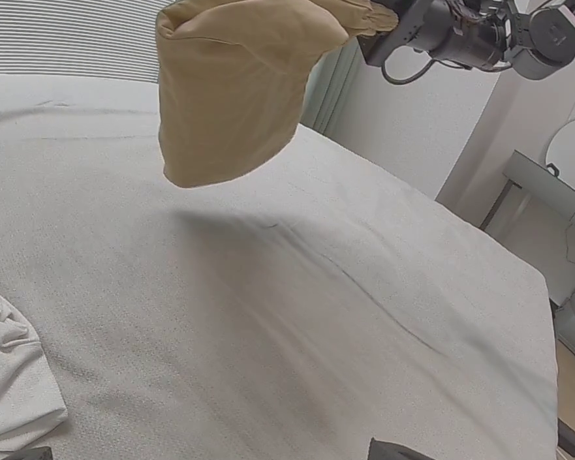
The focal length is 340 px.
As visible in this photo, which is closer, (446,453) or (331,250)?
(446,453)

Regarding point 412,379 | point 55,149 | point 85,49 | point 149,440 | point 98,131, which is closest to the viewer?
point 149,440

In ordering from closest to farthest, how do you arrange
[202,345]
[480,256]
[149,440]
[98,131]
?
[149,440]
[202,345]
[98,131]
[480,256]

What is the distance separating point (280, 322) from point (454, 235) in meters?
0.68

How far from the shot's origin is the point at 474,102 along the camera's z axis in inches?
68.14

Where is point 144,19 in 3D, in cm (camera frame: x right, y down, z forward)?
(-52.0, -86.9, 117.6)

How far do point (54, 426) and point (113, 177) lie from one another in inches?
13.26

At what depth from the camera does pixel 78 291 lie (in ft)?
0.74

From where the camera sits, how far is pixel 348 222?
0.57 m

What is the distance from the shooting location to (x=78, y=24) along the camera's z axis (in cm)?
97.7

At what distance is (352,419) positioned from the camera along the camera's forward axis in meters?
0.24

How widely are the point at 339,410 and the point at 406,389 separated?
0.09 metres

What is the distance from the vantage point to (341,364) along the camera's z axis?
11.21 inches

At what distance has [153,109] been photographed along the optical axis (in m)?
0.78

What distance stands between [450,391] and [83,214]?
419mm

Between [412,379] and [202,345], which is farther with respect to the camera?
[412,379]

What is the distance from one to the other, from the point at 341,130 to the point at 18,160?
1.98 meters

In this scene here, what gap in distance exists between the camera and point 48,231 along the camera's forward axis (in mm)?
265

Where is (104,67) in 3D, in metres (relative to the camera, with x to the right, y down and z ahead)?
(-0.671, -0.660, 1.135)

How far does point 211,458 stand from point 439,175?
2.01 m

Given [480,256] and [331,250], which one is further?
[480,256]

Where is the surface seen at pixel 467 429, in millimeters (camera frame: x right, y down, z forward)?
(178, 176, 274)

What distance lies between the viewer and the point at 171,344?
225 mm
